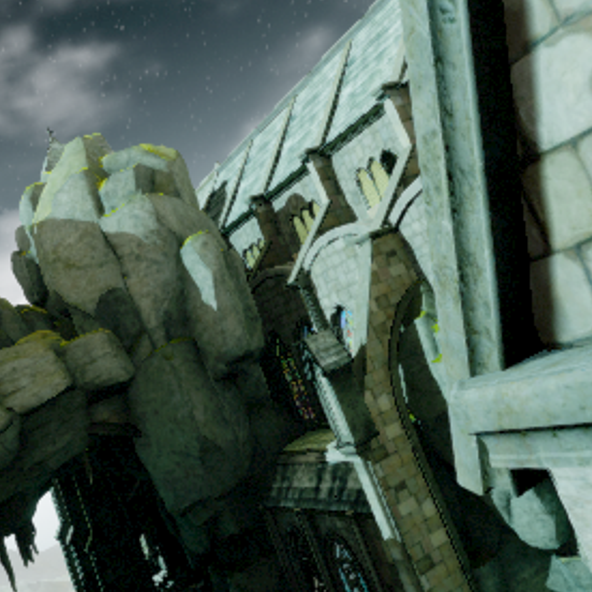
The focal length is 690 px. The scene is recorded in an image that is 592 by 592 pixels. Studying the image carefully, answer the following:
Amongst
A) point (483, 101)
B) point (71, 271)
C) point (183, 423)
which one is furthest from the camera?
point (71, 271)

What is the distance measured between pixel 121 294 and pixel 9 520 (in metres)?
9.62

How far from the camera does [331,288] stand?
1104 inches

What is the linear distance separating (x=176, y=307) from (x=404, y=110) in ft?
40.3

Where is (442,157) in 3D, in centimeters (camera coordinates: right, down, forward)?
(54, -53, 257)

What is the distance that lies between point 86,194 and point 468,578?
69.5ft

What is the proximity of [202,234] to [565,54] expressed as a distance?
88.4 feet

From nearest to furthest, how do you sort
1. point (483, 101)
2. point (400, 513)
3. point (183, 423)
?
point (483, 101) < point (400, 513) < point (183, 423)

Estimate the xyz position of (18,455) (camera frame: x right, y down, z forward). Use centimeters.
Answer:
(-1074, 596, 2634)

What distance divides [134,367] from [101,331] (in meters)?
2.06

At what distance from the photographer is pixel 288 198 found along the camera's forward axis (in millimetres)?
34541

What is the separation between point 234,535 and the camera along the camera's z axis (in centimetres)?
3016

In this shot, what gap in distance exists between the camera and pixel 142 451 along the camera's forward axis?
29.2m

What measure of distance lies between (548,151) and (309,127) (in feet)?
108

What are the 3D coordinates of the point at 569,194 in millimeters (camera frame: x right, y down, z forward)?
(941, -373, 2463)

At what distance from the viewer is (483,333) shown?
276cm

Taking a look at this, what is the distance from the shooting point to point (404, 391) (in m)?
23.4

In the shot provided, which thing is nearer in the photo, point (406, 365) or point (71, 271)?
point (406, 365)

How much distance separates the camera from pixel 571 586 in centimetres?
2215

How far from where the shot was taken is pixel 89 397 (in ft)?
92.8

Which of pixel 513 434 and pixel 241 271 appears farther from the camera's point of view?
pixel 241 271

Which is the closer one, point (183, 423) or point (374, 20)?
point (183, 423)

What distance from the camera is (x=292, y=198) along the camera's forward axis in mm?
34220
